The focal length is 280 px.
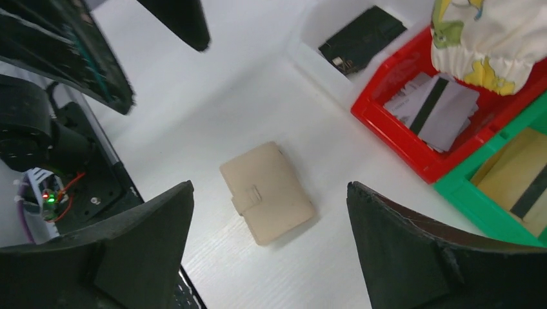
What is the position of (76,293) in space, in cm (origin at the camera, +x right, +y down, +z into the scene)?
(-4.4, 3.1, 6.2)

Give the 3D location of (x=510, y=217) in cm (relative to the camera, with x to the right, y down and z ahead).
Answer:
(21.4, 5.6, 24.8)

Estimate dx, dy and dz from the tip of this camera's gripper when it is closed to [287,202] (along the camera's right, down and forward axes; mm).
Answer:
(18, 35, 160)

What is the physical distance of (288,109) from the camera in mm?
376

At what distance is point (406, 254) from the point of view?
0.084m

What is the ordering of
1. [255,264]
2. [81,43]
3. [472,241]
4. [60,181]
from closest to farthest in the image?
1. [472,241]
2. [81,43]
3. [255,264]
4. [60,181]

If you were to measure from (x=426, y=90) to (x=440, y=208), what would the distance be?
14.2 centimetres

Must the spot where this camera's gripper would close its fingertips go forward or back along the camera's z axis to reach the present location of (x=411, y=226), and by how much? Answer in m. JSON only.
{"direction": "back", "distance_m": 0.064}

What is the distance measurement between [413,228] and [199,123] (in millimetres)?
350

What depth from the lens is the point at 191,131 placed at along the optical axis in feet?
1.289

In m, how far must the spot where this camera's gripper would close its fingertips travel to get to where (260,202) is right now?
0.164

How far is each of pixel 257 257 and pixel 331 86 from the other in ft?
0.726

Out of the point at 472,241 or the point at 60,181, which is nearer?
the point at 472,241

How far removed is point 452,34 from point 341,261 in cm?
23.5

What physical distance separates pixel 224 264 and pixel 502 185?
1.030ft

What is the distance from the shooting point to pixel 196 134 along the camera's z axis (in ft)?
1.277

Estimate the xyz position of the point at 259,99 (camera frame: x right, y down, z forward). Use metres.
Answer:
(-0.017, -0.078, 0.389)

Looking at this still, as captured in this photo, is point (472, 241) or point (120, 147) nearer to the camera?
point (472, 241)

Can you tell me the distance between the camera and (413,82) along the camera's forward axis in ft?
1.129

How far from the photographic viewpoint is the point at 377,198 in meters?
0.113

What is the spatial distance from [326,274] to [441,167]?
6.37 inches

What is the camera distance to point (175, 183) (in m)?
0.370

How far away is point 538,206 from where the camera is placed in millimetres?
280

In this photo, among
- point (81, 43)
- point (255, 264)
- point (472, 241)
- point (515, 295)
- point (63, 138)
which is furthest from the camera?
point (63, 138)

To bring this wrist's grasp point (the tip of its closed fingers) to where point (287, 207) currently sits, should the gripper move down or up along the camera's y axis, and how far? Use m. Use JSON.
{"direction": "down", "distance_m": 0.041}

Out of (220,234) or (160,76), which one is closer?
(220,234)

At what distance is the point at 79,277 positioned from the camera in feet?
0.205
